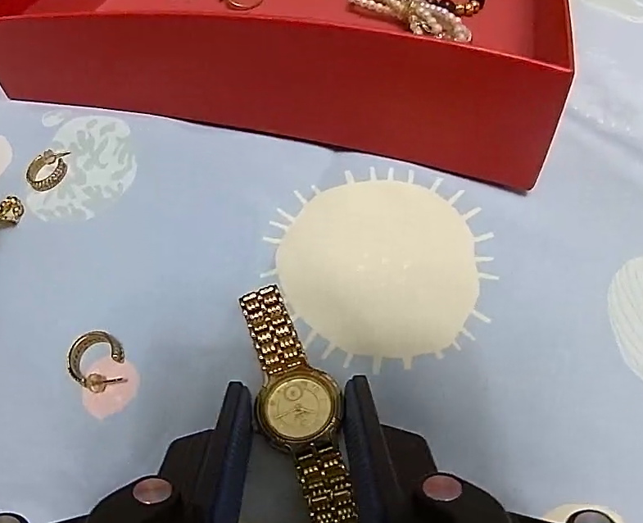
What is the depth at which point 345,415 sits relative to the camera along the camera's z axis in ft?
0.39

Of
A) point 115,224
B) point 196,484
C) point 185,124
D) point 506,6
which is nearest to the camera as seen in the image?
point 196,484

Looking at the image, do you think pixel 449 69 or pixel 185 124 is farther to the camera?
pixel 185 124

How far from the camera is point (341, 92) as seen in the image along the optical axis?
149 millimetres

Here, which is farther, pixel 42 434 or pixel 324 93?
pixel 324 93

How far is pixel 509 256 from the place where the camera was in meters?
0.15

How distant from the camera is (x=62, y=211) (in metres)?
0.17

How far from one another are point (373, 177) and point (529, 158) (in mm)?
52

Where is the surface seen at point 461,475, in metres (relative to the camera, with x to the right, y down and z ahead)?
(0.036, 0.054, 0.116)

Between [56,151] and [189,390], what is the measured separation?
12.0 centimetres

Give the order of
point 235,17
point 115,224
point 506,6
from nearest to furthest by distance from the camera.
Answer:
point 235,17 < point 115,224 < point 506,6

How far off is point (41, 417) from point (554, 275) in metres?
0.16

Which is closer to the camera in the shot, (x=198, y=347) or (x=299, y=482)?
(x=299, y=482)

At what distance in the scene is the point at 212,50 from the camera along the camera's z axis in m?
0.15

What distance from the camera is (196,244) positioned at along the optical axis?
0.16 metres

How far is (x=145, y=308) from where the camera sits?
14.5cm

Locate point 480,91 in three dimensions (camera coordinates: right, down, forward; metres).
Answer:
(0.045, -0.047, 0.131)

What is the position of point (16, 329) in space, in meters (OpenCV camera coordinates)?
(-0.099, 0.022, 0.142)

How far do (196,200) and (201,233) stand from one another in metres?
0.01

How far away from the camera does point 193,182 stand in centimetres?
16.9

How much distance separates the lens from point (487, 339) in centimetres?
13.6

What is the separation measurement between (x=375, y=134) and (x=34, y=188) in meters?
0.13

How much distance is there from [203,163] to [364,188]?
5.8 centimetres
